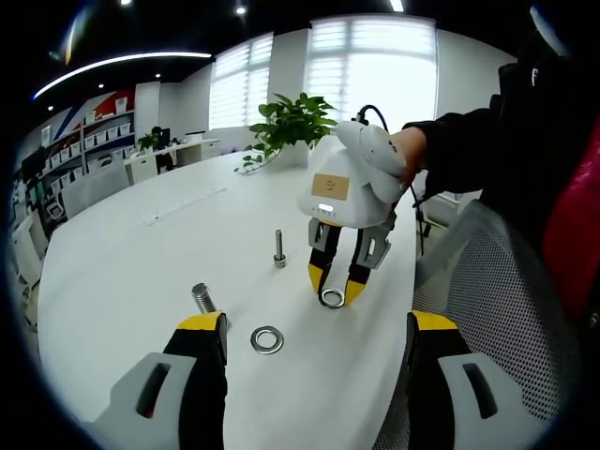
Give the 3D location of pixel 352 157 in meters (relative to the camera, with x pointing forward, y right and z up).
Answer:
(0.117, 0.026, 0.045)

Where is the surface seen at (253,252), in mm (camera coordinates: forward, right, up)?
(325, -96, -40)

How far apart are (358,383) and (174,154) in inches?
155.62

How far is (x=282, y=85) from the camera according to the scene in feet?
8.166

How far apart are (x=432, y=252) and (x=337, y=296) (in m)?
0.192

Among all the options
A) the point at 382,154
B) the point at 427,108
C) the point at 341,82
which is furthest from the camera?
the point at 341,82

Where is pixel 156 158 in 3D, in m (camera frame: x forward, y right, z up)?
(2.108, -2.244, 1.026)

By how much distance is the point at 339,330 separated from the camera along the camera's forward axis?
208 millimetres

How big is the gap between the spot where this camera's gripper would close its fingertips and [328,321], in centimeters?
11.7

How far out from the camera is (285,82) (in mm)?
2439

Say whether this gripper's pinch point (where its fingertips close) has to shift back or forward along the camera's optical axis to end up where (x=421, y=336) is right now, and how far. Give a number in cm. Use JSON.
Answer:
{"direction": "back", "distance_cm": 3.4}

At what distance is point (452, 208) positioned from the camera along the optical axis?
3.638 feet

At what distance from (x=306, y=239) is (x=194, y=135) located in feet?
12.634

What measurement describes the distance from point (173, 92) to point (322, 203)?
616.7cm

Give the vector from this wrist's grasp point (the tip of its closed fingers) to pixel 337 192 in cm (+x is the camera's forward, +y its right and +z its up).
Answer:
(0.9, 1.4, 8.2)

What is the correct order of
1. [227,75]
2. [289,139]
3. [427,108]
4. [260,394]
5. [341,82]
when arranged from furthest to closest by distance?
[227,75] > [341,82] > [427,108] > [289,139] > [260,394]

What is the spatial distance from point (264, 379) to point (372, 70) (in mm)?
2899

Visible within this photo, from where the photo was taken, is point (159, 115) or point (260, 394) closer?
point (260, 394)

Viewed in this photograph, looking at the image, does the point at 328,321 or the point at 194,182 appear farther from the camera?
the point at 194,182

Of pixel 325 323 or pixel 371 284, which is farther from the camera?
pixel 371 284

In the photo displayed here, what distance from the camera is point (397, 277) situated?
0.291m

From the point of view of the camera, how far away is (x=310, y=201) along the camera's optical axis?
5.25 inches

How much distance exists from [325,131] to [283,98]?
252 mm

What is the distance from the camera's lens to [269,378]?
0.495 feet

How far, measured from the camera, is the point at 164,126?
3.647 meters

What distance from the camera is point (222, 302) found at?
229 mm

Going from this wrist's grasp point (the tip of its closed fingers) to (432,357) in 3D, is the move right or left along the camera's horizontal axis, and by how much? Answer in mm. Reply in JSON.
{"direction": "right", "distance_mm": 52}
